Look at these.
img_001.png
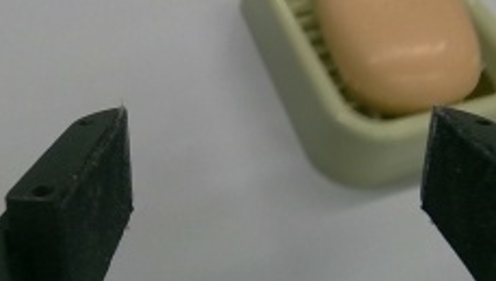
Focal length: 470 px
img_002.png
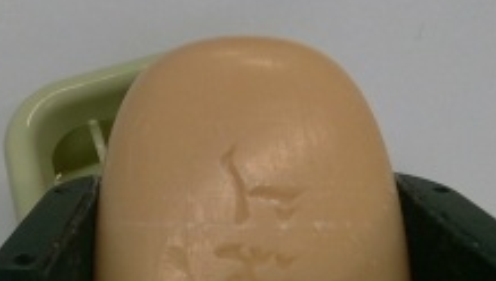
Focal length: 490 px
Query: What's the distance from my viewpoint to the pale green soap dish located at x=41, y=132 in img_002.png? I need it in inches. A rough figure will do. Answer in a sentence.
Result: Seen from the camera, the pale green soap dish located at x=41, y=132 in img_002.png lies at a depth of 5 inches.
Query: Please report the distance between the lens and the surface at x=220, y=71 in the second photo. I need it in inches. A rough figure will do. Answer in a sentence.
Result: The z-distance from the camera to the surface at x=220, y=71 in the second photo is 3 inches.
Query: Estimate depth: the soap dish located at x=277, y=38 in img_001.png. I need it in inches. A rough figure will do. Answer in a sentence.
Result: Along the camera's viewing axis, the soap dish located at x=277, y=38 in img_001.png is 7 inches out.
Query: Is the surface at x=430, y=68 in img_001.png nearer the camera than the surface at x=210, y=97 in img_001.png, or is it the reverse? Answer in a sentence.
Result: Of the surface at x=210, y=97 in img_001.png and the surface at x=430, y=68 in img_001.png, the one nearer the lens is the surface at x=430, y=68 in img_001.png.
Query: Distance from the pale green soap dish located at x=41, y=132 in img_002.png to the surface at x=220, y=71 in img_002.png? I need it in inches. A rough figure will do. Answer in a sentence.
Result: The distance of the surface at x=220, y=71 in img_002.png from the pale green soap dish located at x=41, y=132 in img_002.png is about 3 inches.
